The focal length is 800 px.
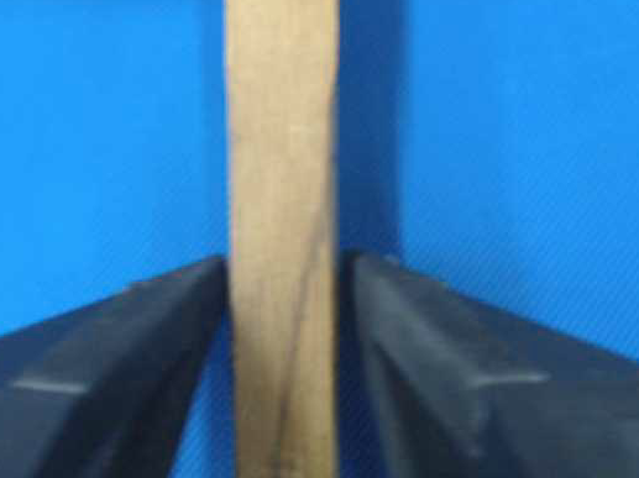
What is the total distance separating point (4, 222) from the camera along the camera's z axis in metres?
0.152

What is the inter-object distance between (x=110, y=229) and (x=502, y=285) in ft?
0.241

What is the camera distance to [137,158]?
154 mm

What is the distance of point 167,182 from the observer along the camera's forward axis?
152mm

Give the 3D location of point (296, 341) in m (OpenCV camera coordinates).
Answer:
(-0.004, 0.017, 0.131)

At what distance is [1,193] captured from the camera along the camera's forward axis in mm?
153

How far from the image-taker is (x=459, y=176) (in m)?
0.148

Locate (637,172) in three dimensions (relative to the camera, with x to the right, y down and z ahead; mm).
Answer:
(57, -12, 146)

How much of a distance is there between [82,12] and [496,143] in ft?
0.280

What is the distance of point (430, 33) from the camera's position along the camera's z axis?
0.152 metres

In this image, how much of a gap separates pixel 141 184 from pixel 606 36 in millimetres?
91

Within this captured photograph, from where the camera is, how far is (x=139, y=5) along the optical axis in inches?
6.31

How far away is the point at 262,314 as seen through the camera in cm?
13.1

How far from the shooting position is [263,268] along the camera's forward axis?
130 mm

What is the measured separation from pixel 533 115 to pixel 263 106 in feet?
0.170

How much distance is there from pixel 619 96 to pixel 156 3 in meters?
0.090

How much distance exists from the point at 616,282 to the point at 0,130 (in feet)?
0.390

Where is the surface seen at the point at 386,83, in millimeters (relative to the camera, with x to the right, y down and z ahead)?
(13, -29, 152)
